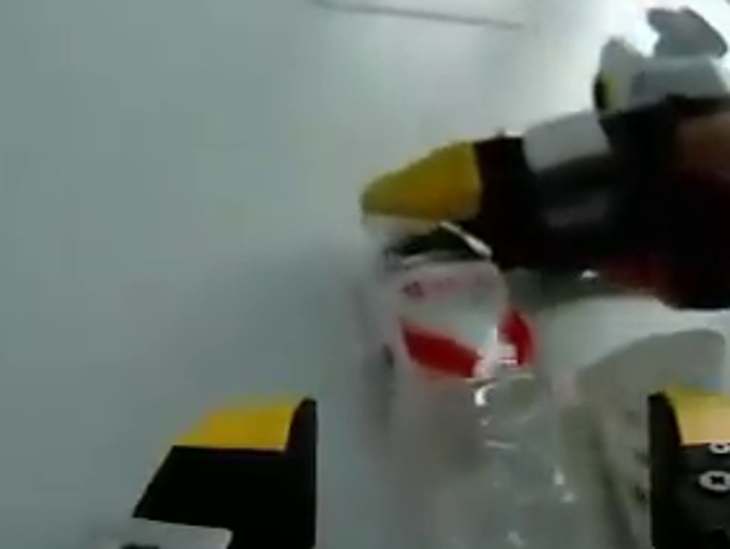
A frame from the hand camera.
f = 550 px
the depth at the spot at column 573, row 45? approximately 22.0 in
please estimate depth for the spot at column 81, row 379 approximately 7.4 in
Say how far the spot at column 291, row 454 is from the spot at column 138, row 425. approximately 4.5 in
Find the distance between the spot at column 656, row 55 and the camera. approximately 8.6 in
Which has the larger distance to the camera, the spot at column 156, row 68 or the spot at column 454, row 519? the spot at column 156, row 68
